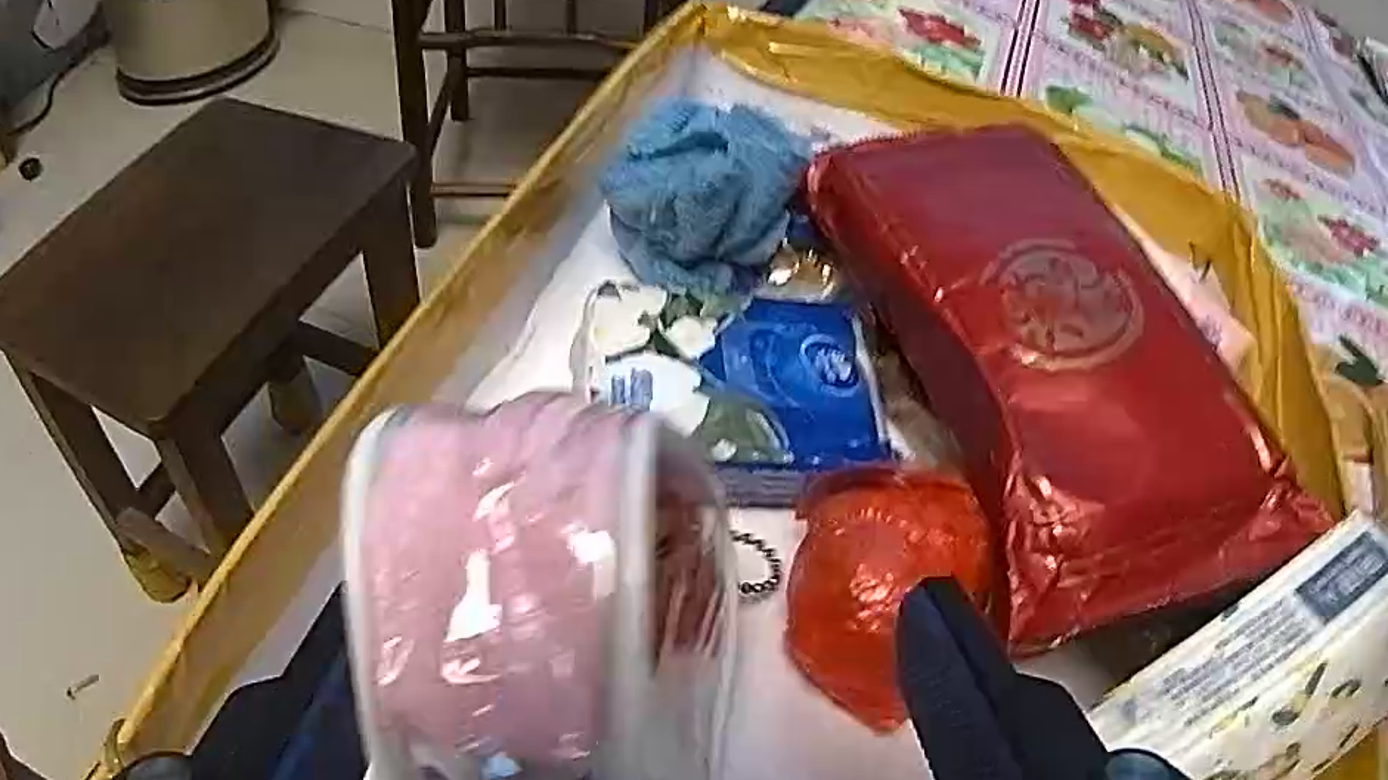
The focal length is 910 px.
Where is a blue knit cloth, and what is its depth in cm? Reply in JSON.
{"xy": [706, 192], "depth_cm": 22.7}
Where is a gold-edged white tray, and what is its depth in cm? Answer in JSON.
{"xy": [455, 305], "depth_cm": 20.2}
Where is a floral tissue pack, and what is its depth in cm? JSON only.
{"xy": [1266, 665], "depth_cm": 12.5}
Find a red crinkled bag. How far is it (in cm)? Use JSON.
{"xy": [870, 585], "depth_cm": 17.0}
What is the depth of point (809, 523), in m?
0.190
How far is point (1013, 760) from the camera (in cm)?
7.8
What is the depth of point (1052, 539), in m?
0.160
